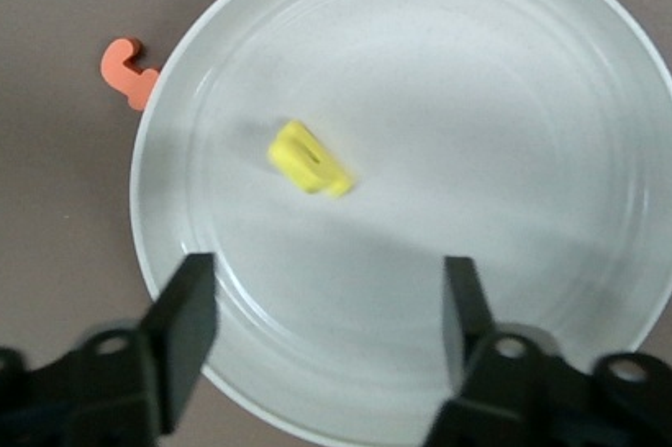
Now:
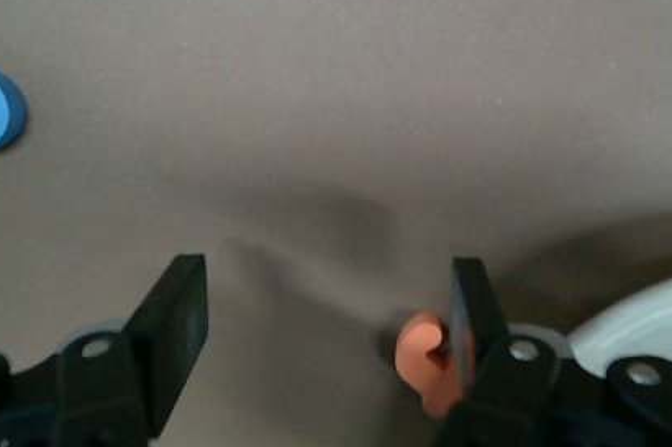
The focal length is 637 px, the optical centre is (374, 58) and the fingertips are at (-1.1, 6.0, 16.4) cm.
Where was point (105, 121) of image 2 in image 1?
out of view
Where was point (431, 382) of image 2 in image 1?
[130, 83]
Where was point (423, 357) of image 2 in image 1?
[121, 66]
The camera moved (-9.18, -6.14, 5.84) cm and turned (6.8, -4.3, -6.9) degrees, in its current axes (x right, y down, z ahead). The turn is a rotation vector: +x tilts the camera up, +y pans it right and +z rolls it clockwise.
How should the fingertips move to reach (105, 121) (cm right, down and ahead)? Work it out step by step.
Same point in image 1: out of view, so can't triangulate
Depth ≈ 18.7 cm
Right of the camera = (x − centre x) × depth ÷ focal length = (105 − 374) × 18.7 ÷ 637 = -7.9 cm
Down from the camera = (y − centre y) × depth ÷ focal length = (121 − 58) × 18.7 ÷ 637 = 1.8 cm
From the fingertips = (right, down, depth) − fingertips = (-7.9, 1.8, 18.7) − (-1.1, 6.0, 16.4) = (-6.8, -4.2, 2.3) cm
Would the fingertips close on that exact spot? no
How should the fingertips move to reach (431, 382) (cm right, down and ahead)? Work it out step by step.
Same point in image 1: (130, 83)
Lens distortion: small
With the camera's turn undone = (130, 83) rotated by (-6.8, 4.3, 6.9) degrees = (176, 131)
Parallax in x = 176 − 431 = -255 px
Pixels from centre = 176 − 374 = -198 px
Depth = (focal length × move right − pixels from centre × move ahead) ÷ parallax = (637 × (-9.18) − (-198) × 5.84) ÷ (-255) = (-5847.66 − (-1156.32)) ÷ (-255) = -4691.34 ÷ (-255) = 18.4 cm
Right of the camera ≈ 1.7 cm
Down from the camera ≈ 9.5 cm
From the fingertips = (right, down, depth) − fingertips = (1.7, 9.5, 18.4) − (-1.1, 6.0, 16.4) = (2.8, 3.5, 2.0) cm
Would the fingertips close on that exact spot? no
